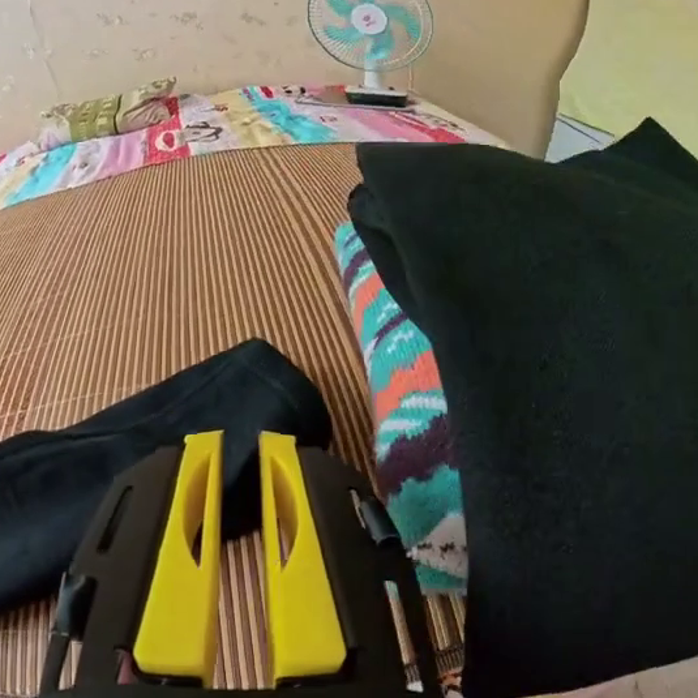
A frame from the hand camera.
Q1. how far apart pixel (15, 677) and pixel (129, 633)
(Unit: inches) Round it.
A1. The distance is about 8 inches.

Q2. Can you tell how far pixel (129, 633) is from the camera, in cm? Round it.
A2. It's roughly 4 centimetres from the lens.

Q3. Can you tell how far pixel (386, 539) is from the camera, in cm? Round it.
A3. The camera is 8 centimetres from pixel (386, 539).

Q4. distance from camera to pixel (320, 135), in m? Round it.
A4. The camera is 0.75 metres from pixel (320, 135).

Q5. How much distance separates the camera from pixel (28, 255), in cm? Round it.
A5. About 39 centimetres from the camera.

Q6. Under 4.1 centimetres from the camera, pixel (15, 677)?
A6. no

